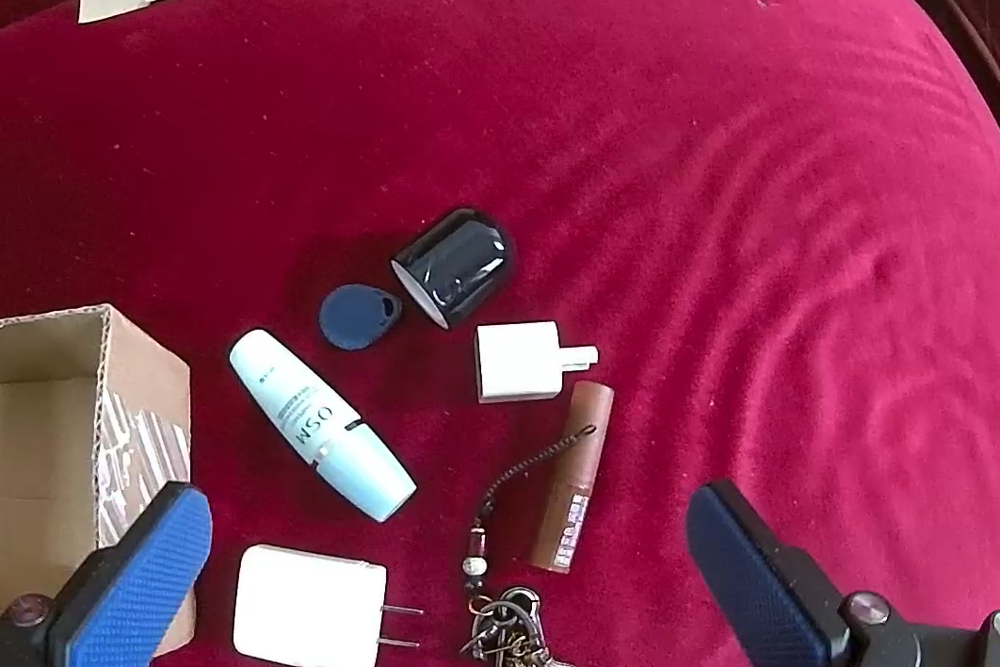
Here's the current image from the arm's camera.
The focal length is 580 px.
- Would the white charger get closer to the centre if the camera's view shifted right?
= no
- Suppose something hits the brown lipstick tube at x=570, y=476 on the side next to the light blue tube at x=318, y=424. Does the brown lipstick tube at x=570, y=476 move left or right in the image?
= right
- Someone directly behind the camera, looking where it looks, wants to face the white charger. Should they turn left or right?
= left
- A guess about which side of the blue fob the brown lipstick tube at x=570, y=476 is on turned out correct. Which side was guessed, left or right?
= right
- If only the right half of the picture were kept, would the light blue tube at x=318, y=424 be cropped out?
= yes
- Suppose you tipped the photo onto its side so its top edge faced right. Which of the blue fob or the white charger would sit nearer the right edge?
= the blue fob
